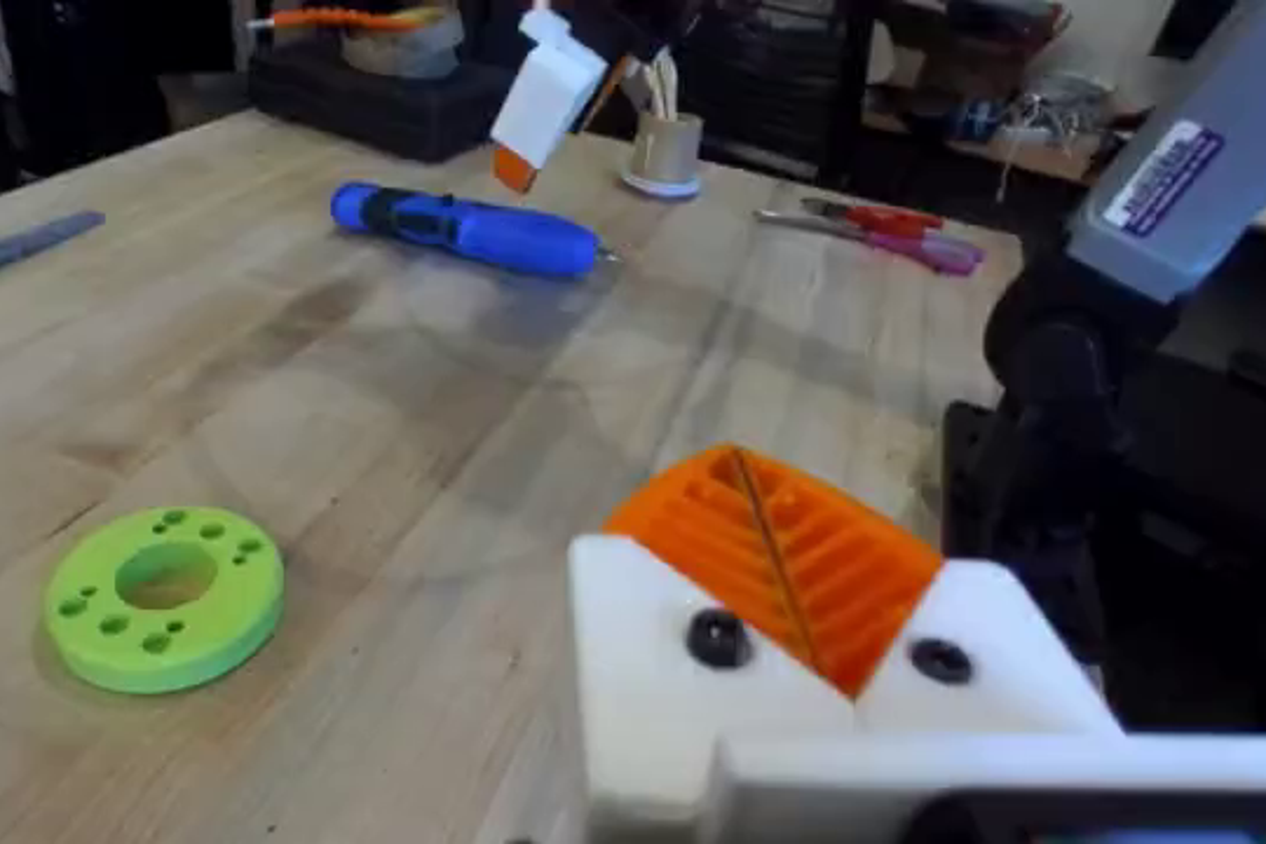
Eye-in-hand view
Set the gripper width for the lime-green disc: how wide is it? Reply in plain English.
Answer: I'd estimate 8.7 cm.
Can you tell how far the lime-green disc is from the camera? Reply in plain English.
Answer: Maybe 35.6 cm.
Compute the norm of the vector from the lime-green disc near (165, 589) to the screwdriver near (528, 242). Reply in plain English.
Answer: approx 36.3 cm
